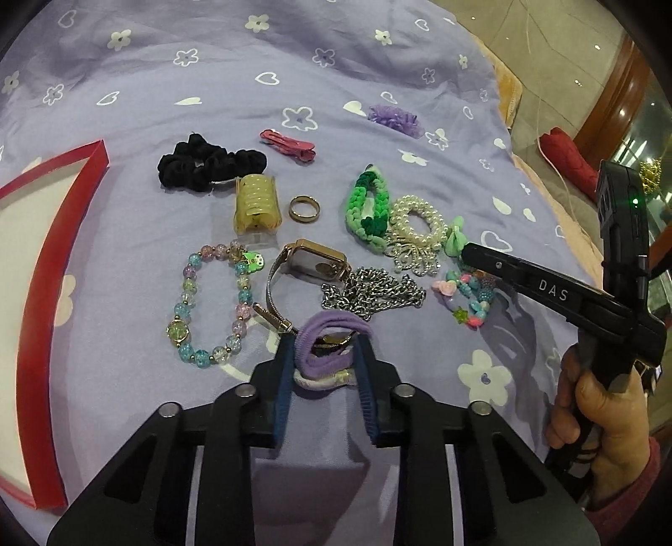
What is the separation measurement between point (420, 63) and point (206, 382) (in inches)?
24.95

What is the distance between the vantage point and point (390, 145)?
0.281 metres

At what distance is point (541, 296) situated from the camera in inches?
4.15

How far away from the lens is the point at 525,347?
15.5 cm

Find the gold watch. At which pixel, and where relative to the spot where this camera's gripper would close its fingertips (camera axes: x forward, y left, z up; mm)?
[313,263], offset (24, 6, 43)

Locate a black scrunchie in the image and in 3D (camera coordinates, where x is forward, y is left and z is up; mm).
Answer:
[206,166], at (165, 87, 81)

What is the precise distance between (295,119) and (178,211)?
17.9cm

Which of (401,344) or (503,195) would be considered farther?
(503,195)

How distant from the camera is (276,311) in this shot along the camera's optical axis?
132 millimetres

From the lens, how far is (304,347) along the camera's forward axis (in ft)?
0.372

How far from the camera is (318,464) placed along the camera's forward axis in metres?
0.092

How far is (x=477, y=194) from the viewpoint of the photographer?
0.284 metres

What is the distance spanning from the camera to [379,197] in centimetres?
20.5

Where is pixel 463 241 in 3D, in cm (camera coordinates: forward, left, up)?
(19.1, -11.5, 2.9)

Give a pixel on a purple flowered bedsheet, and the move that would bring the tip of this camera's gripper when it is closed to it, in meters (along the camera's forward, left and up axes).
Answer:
(294, 63), offset (0.202, 0.050, 0.400)

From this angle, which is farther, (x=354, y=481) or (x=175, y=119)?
(x=175, y=119)

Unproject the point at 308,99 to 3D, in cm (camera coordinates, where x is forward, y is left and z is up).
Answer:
(30.4, 2.2, 24.9)

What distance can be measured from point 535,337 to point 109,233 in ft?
1.147

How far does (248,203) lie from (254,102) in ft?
0.679

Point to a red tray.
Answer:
(46,269)

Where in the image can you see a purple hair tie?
(332,336)

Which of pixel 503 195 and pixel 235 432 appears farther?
pixel 503 195
